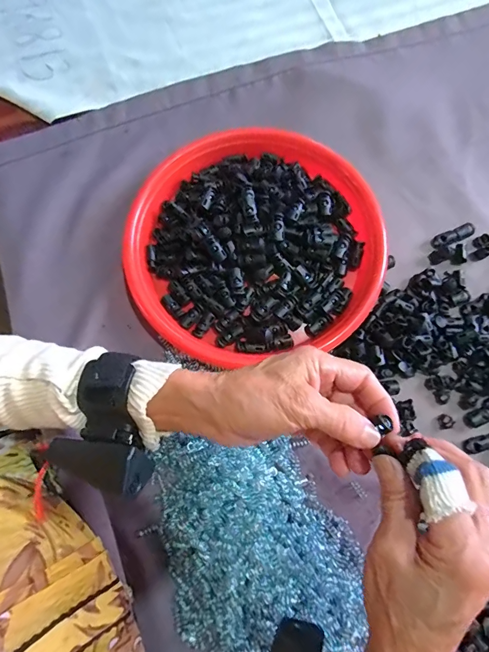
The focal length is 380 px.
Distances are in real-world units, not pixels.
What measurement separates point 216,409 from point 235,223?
21.5cm

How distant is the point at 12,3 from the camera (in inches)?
19.39

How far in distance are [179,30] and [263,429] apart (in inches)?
19.86

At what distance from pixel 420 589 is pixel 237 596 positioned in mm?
177

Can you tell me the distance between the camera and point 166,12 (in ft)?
1.589

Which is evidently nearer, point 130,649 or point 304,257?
point 130,649

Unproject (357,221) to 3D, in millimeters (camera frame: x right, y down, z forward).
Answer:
(120, -111, 401)

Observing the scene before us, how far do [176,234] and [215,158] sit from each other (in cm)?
10.1

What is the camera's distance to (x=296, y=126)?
0.436 metres

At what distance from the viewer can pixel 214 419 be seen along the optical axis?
0.779 feet

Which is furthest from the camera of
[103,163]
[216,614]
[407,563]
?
[103,163]

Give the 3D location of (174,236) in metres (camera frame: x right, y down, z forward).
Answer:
(-0.071, -0.091, 0.385)

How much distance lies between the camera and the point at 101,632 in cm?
25.0

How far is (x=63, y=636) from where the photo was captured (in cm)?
22.8

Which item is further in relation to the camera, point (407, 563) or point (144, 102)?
point (144, 102)

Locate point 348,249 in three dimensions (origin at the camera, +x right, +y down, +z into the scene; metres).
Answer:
(0.107, -0.078, 0.388)

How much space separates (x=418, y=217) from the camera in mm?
412

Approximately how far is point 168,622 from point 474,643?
24.7 cm

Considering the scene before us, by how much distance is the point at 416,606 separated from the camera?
0.190 metres

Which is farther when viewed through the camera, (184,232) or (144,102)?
(144,102)

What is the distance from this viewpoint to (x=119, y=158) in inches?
17.01

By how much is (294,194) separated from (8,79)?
0.374 metres

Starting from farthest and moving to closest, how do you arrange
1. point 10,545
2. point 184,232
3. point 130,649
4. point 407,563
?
point 184,232, point 130,649, point 10,545, point 407,563
